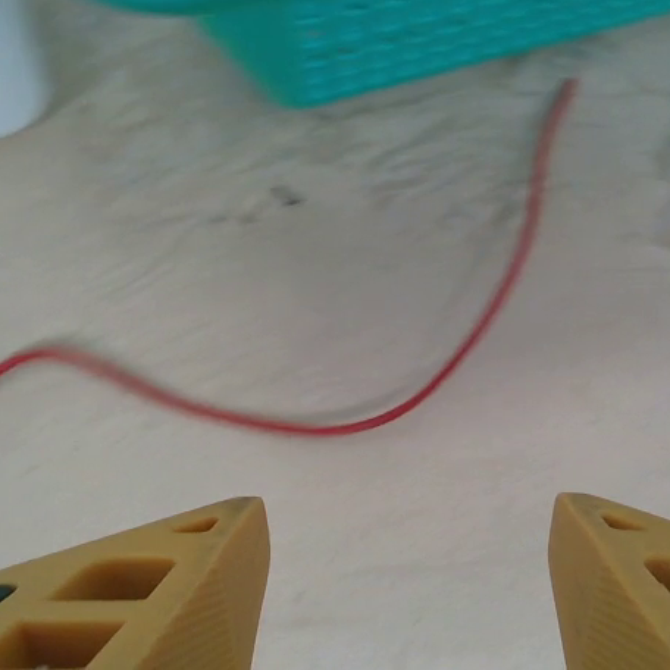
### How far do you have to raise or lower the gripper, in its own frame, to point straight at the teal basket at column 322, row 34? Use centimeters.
up by 7

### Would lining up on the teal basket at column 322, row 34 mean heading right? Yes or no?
no

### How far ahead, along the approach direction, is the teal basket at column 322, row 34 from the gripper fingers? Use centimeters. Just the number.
10

